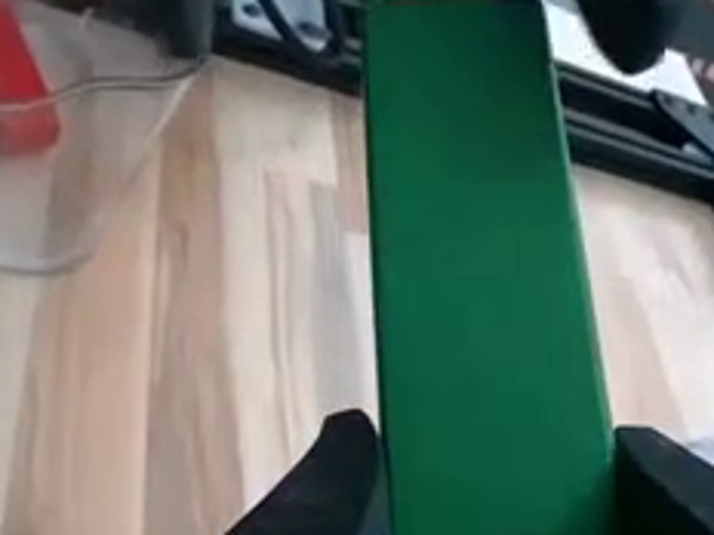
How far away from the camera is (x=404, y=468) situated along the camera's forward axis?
10.1cm

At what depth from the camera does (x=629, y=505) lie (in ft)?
0.31

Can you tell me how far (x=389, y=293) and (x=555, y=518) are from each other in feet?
0.10

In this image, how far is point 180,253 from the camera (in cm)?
41.7

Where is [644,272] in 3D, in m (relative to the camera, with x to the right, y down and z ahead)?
(0.164, 0.003, 0.556)

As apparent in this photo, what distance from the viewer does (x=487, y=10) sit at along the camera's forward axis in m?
0.13

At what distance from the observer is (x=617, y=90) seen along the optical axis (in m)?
0.64

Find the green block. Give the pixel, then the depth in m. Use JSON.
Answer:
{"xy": [487, 259], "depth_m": 0.113}

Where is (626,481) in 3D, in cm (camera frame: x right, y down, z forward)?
(2.6, 2.1, 9.5)

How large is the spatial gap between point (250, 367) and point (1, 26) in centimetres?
18.3

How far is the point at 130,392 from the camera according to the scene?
363 mm

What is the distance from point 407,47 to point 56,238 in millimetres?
293

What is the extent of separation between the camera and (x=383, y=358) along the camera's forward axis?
108 mm

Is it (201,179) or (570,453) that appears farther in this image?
(201,179)

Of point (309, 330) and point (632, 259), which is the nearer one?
point (309, 330)

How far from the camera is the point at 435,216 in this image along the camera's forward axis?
117 mm

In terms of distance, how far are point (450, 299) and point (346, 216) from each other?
1.208ft
